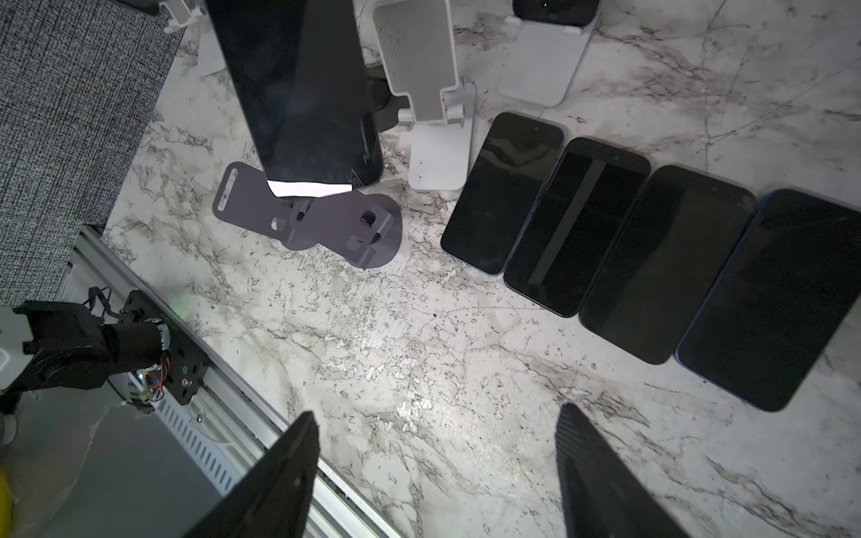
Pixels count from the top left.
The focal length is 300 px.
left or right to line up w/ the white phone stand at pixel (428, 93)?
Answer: right
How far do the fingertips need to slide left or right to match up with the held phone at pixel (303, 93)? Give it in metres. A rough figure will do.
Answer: left by 0.06 m
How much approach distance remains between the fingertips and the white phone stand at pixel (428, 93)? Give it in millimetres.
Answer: 242 mm
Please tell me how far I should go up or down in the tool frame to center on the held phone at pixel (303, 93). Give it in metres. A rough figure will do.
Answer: up by 0.09 m
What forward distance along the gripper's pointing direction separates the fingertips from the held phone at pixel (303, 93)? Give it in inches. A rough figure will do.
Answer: 5 in
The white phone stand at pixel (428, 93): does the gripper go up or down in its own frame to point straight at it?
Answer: up
